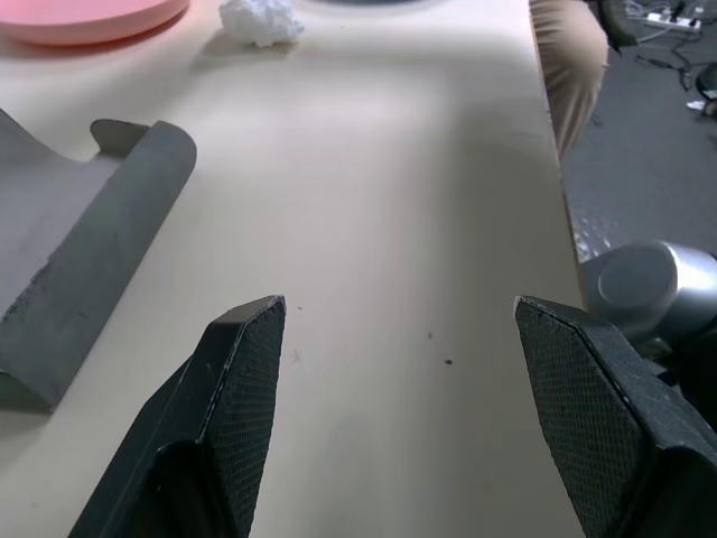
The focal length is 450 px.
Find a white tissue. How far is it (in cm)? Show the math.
Pixel: (262, 22)
Edges: (222, 23), (300, 23)
Size in pixels = 300 - 222 = 78 px
Actual size ≈ 6.2 cm
Depth = focal length × actual size / size in pixels = 450 × 6.2 / 78 = 35.8 cm
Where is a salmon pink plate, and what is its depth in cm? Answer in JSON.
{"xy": [87, 27], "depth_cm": 35.4}
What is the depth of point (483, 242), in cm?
21.4
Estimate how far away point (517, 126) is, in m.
0.275
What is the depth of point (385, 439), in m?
0.154
